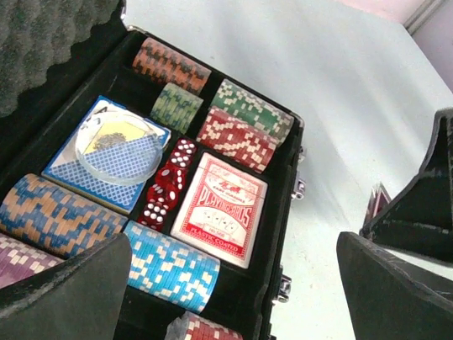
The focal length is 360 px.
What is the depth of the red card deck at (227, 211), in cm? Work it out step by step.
True size: about 6.5 cm
Edge pixels: (186, 194), (258, 224)
Apparent size = sqrt((258 - 186)^2 + (224 - 194)^2) = 78 px
Depth = focal length * true size / apparent size = 360 * 6.5 / 78 = 30.0 cm
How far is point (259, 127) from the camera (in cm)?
35.4
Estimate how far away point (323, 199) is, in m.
0.402
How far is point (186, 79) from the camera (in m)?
0.338
